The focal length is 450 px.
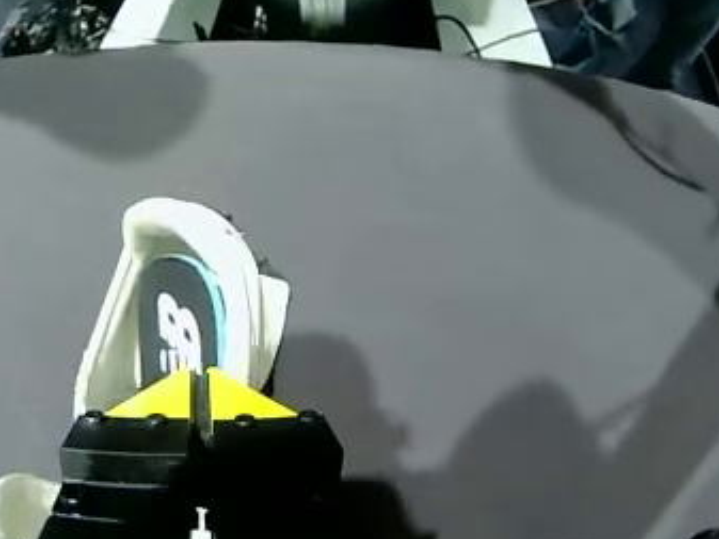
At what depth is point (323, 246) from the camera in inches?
12.28

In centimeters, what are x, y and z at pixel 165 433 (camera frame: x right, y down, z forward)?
(-3.6, 3.4, 8.0)

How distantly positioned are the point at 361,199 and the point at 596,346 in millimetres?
212

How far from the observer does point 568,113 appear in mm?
371

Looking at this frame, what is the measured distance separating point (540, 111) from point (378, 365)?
0.261 metres

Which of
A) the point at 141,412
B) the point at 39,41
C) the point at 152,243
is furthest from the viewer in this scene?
the point at 39,41

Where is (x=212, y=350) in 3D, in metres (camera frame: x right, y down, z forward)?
(-0.067, 0.039, 0.201)

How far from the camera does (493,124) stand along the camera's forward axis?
35.9 cm

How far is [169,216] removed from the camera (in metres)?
0.181

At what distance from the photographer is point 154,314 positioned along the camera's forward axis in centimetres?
21.1

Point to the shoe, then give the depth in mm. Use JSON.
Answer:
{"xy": [173, 284], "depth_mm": 204}

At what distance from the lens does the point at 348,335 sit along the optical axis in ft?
0.958

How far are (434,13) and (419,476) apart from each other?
0.739 metres

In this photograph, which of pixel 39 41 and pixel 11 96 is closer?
pixel 11 96

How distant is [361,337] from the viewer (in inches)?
11.51

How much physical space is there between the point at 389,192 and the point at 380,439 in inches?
6.76

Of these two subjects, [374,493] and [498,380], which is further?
[498,380]

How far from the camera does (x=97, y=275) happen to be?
0.288 metres
